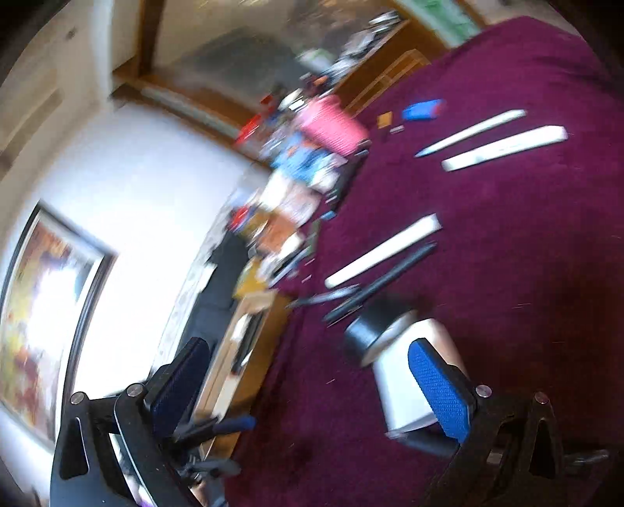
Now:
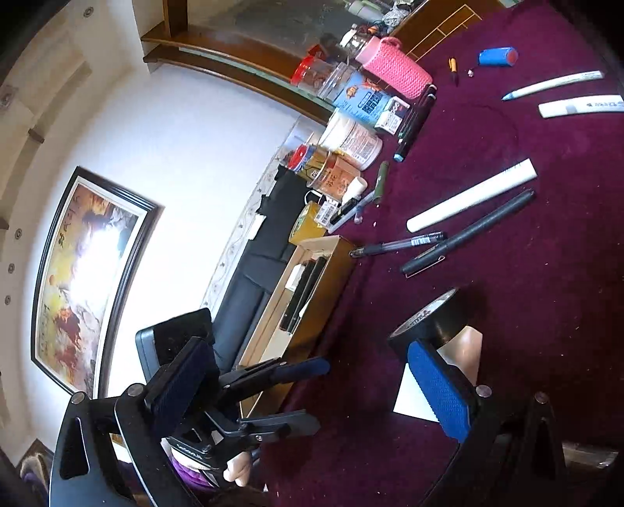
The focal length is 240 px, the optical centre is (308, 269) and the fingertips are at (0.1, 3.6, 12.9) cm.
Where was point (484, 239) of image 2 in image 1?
[393, 288]
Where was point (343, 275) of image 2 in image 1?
[281, 325]
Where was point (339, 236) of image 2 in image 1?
[277, 290]
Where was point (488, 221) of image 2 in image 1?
[395, 272]
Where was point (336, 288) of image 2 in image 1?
[275, 337]
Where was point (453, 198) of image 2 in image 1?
[369, 253]
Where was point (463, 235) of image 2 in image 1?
[374, 286]
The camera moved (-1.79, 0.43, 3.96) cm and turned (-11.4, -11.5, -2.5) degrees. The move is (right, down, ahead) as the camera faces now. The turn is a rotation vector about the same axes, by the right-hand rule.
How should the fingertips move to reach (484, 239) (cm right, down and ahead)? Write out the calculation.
In image 1: (393, 288)
Lens distortion: too large to triangulate
Estimated depth ≈ 14.5 cm
Right of the camera ≈ 13.3 cm
Down from the camera ≈ -2.2 cm
Offset = (right, down, depth) - fingertips = (13.3, -2.2, 14.5) - (0.1, 3.6, 12.9) = (13.2, -5.8, 1.6) cm
Between the fingers? no
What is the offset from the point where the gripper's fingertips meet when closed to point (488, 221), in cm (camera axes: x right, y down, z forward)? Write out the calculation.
In image 1: (395, 272)
Lens distortion: too large to triangulate
Estimated depth ≈ 13.9 cm
Right of the camera ≈ 13.4 cm
Down from the camera ≈ -3.6 cm
Offset = (right, down, depth) - fingertips = (13.4, -3.6, 13.9) - (0.1, 3.6, 12.9) = (13.3, -7.2, 1.0) cm
Between the fingers? no
